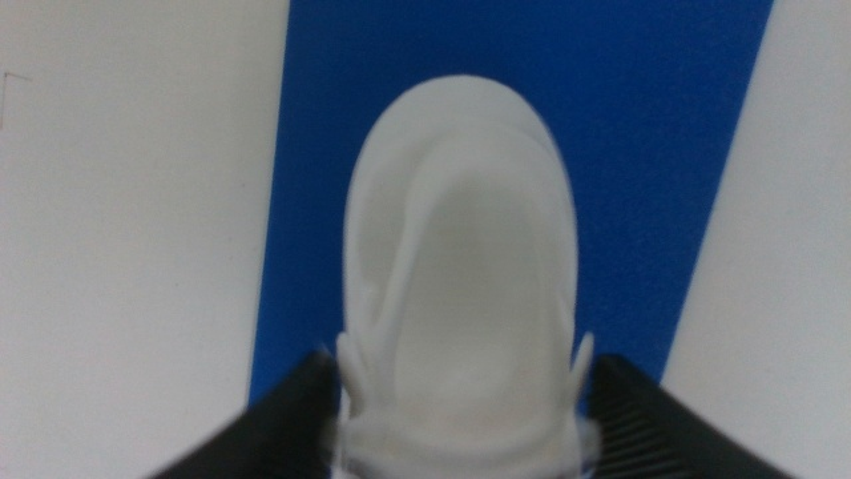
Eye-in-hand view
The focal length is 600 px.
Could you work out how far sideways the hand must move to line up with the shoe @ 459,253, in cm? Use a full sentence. In the left-right direction, the shoe @ 459,253 is displaced from the claw by 0.1 centimetres to the right.
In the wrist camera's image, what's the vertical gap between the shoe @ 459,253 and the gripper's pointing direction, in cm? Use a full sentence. The TCP, moving up or down in the tool frame to center on the shoe @ 459,253, needs to go 1.9 centimetres up.
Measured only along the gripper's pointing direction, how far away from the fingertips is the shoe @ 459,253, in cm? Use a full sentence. Ignoring sideways offset, the shoe @ 459,253 is ahead of the fingertips along the approach axis by 2.9 centimetres.
